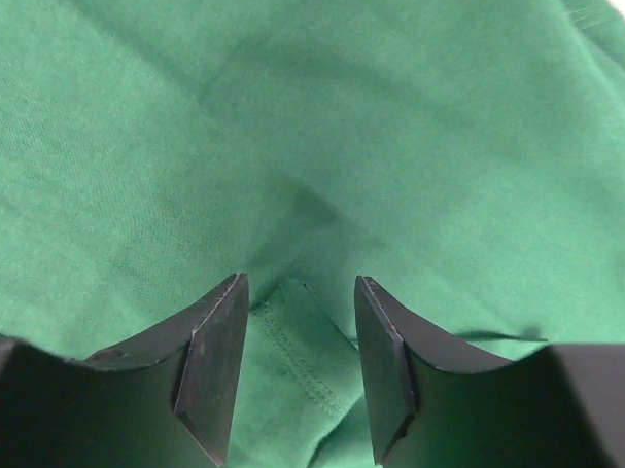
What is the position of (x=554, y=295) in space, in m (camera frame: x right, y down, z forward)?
(0.123, 0.031, 0.205)

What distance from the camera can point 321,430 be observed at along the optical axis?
5.64 inches

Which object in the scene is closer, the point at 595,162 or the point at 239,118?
the point at 239,118

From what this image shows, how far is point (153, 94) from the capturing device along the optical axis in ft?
0.431

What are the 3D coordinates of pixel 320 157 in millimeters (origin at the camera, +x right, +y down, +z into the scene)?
(3, -29, 152)

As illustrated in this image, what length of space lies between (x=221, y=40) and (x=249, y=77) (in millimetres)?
14

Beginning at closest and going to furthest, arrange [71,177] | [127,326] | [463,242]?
[71,177], [127,326], [463,242]

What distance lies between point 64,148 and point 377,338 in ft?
0.378

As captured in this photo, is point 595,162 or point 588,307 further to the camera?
point 588,307

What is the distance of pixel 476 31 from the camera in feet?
0.498

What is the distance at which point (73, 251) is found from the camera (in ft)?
0.460

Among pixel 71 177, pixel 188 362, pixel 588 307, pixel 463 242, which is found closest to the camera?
pixel 188 362

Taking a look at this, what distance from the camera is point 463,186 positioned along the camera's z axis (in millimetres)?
172

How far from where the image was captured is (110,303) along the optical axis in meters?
0.149

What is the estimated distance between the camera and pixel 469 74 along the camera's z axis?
0.157 m

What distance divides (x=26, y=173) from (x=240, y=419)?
11.7 centimetres

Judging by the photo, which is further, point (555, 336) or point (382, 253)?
point (555, 336)

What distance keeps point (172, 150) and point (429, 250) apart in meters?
0.113

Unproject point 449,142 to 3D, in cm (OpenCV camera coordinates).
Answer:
(5.6, -3.7, 16.4)

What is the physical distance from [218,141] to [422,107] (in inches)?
3.10

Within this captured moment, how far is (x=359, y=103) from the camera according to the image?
15.0 cm

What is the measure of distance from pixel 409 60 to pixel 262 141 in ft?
0.205

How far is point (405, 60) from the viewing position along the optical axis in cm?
14.9
